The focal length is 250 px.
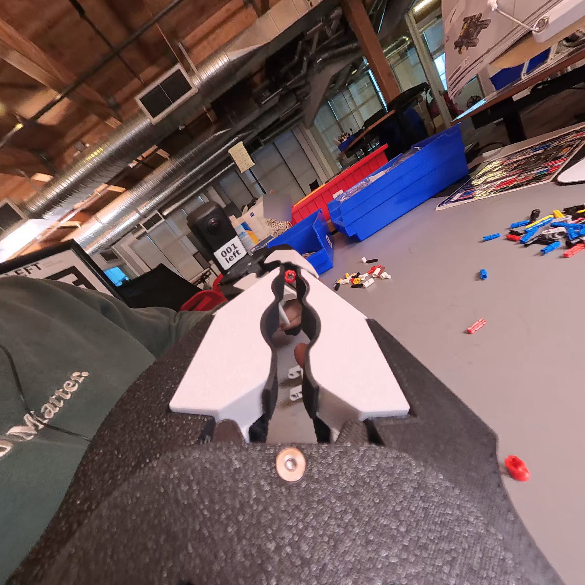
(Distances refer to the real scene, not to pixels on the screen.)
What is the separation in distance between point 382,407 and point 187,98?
4.105 metres

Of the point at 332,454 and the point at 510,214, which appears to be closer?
the point at 332,454

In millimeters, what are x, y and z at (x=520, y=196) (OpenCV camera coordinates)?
(305, -129, 329)

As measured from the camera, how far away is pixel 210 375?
72 millimetres

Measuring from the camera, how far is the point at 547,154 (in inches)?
15.22

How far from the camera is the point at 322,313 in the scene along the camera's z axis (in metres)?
0.097

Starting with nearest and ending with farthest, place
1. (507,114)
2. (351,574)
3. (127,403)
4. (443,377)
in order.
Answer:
(351,574) < (127,403) < (443,377) < (507,114)

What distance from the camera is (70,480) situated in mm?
177

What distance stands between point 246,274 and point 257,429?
0.166 metres

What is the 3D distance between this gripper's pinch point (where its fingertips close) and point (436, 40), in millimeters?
7453

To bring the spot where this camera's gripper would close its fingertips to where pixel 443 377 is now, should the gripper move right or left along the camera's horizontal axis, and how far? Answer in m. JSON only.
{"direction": "right", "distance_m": 0.112}

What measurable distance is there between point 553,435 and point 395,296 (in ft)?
0.650

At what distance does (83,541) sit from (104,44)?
428.4 centimetres

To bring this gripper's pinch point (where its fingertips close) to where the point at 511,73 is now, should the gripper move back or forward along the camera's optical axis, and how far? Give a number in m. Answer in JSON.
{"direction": "forward", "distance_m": 1.516}

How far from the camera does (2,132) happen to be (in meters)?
2.743

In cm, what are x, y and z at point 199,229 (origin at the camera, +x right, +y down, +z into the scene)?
(-10.8, -7.3, 28.5)

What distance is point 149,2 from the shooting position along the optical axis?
2.477 m

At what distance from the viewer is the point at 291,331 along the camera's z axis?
347 millimetres

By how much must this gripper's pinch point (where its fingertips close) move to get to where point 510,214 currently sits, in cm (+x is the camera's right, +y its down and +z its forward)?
(27.4, -8.4, 15.6)

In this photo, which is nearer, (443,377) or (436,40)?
(443,377)

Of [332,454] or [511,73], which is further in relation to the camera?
[511,73]

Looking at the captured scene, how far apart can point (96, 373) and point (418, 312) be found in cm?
34.1

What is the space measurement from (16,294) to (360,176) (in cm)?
90.0

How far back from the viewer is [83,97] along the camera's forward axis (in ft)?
9.004

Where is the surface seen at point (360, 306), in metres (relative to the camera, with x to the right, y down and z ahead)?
(0.094, 0.020, 0.338)

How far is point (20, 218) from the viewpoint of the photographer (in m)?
3.148

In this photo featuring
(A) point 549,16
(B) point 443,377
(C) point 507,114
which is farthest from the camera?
(C) point 507,114
